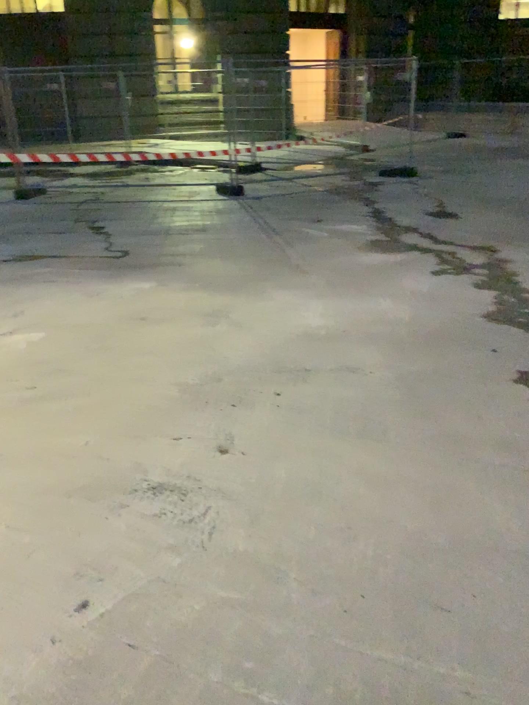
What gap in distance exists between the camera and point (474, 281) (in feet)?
15.8

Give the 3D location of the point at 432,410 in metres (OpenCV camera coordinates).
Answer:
(0.84, 0.32, 2.90)

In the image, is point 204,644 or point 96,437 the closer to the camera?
point 204,644

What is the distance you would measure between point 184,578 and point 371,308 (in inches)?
111

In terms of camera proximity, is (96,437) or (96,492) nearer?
(96,492)

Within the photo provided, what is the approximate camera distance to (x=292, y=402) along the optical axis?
2996mm

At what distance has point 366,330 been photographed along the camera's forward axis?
3.90 metres

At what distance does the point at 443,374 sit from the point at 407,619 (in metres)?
1.76

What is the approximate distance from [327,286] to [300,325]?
93cm

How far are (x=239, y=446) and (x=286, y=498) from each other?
42 cm

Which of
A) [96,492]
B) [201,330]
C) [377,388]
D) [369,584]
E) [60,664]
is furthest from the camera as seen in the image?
[201,330]

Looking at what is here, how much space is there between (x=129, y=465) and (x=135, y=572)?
0.64 metres

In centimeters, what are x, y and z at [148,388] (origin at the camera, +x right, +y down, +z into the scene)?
(-62, 24, 318)

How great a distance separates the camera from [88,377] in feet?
10.9

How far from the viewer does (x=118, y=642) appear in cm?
167

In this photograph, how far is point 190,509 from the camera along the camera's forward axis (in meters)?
2.21

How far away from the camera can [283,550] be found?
2010mm

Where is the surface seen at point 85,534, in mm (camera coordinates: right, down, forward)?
(-634, 676, 2088)

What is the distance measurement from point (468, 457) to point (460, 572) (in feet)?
2.34

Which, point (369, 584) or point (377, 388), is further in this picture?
point (377, 388)

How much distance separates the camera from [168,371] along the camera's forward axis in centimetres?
338

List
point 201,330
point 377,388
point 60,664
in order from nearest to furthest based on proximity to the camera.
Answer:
point 60,664
point 377,388
point 201,330

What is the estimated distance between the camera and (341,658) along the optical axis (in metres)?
1.62
